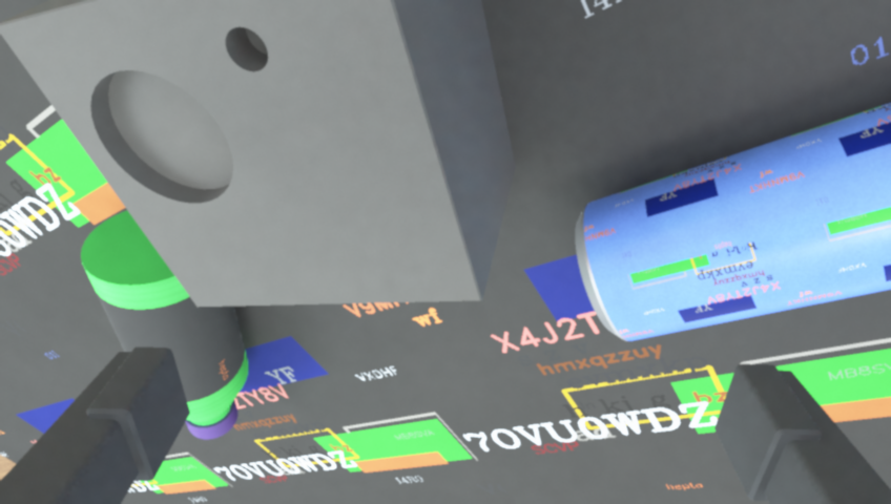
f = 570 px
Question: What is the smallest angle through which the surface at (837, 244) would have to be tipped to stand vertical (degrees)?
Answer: 71°

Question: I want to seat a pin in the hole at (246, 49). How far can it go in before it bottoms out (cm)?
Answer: 1.0 centimeters

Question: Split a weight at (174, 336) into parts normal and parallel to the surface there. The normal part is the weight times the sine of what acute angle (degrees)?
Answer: 53°

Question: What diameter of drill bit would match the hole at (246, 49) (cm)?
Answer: 1.1 centimeters

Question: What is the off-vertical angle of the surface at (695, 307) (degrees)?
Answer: 87°

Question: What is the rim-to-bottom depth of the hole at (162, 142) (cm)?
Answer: 0.7 centimeters

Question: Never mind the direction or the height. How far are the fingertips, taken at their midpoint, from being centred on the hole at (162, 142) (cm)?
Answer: 9.5 centimeters

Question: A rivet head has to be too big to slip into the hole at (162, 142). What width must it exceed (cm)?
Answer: 4.1 centimeters

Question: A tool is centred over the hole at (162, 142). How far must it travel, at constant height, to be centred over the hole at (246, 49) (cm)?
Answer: 4.3 centimeters

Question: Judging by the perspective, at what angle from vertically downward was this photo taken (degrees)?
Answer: 43°

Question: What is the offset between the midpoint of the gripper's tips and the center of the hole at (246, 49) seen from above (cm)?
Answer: 6.8 centimeters

